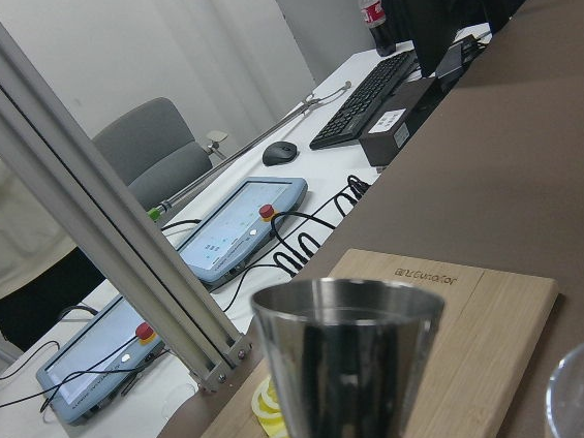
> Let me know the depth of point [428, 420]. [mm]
366
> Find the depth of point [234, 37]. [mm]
2416
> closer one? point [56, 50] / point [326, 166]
point [326, 166]
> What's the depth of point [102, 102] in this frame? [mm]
2374
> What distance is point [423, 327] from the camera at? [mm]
179
